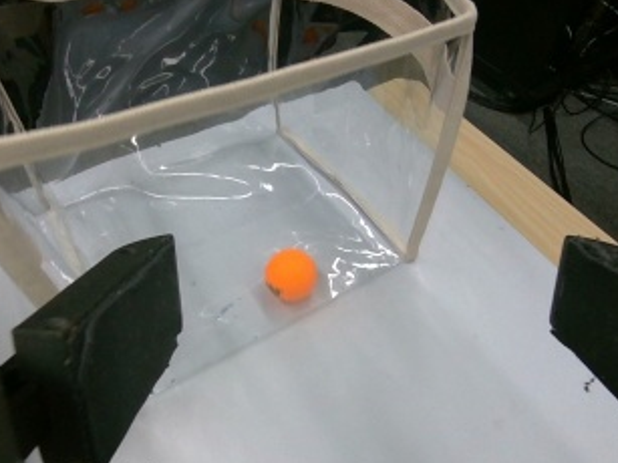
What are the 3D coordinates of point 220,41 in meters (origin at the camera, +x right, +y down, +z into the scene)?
(-0.068, -0.147, 0.340)

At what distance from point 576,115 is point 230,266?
1.608 m

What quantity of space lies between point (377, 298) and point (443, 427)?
0.346ft

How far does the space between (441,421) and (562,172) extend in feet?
4.271

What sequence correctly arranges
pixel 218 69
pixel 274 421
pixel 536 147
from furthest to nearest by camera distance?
pixel 536 147
pixel 218 69
pixel 274 421

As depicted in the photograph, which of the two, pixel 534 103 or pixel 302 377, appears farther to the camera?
pixel 534 103

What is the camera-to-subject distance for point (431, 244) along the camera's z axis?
387 mm

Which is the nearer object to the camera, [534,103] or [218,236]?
[218,236]

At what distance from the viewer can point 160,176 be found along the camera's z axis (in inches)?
16.59

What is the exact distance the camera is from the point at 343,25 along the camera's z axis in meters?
0.357

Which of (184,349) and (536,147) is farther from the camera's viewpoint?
(536,147)

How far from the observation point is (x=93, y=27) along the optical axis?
0.887ft

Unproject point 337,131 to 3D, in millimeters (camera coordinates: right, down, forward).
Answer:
(31, -108, 473)

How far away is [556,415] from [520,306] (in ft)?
0.281

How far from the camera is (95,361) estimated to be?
0.062m

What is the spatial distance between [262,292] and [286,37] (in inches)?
8.45

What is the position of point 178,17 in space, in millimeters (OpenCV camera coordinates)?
(-89, -147, 301)

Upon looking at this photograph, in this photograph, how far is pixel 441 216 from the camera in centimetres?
40.7

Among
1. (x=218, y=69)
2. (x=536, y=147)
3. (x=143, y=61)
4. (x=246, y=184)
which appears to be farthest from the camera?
(x=536, y=147)

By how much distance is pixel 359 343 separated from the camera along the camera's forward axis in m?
0.331

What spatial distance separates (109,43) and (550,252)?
40.8cm

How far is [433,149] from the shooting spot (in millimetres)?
285

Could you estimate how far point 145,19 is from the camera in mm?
287
